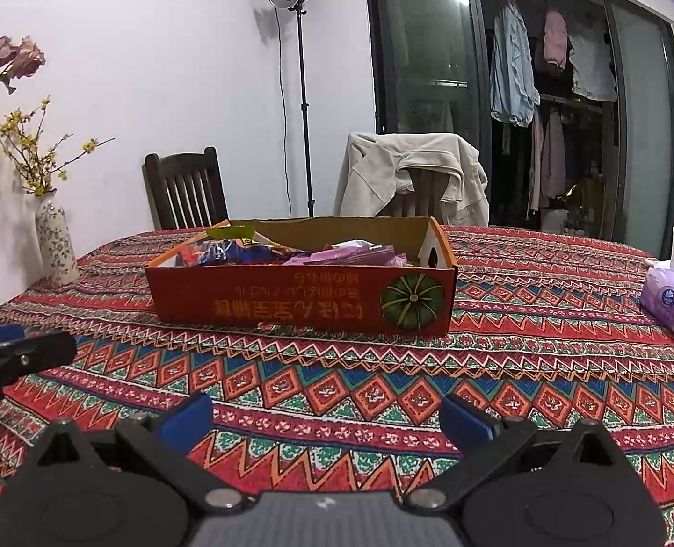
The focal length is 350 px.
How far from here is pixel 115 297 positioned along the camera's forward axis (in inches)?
17.83

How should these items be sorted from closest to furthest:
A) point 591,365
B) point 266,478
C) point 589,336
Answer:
point 266,478, point 591,365, point 589,336

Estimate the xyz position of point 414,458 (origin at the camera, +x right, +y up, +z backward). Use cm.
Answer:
(4.9, -11.2, -18.8)

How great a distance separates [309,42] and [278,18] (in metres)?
0.24

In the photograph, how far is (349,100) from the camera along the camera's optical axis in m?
1.84

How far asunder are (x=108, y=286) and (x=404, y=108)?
1.94 metres

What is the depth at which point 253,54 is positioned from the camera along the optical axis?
1540 mm

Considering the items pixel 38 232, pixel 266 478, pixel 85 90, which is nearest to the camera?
pixel 266 478

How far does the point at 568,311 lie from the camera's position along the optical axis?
35.7 cm

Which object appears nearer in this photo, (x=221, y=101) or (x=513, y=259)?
(x=513, y=259)

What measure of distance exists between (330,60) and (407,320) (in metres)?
1.91

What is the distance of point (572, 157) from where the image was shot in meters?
2.90

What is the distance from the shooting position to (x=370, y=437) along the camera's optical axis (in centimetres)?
20.9

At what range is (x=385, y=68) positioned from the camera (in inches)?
71.22

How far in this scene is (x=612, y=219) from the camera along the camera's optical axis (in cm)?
274.9

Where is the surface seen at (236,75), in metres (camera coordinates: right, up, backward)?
(-0.459, 0.953, -1.414)

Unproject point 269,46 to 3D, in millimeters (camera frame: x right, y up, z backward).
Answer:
(-367, 1314, -1661)

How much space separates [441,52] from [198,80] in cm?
147.7

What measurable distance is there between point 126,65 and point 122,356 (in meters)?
0.97

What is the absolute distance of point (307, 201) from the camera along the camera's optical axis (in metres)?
2.00

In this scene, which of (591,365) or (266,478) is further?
(591,365)

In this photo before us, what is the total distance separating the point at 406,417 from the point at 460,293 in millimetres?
229

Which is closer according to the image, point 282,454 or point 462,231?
point 282,454
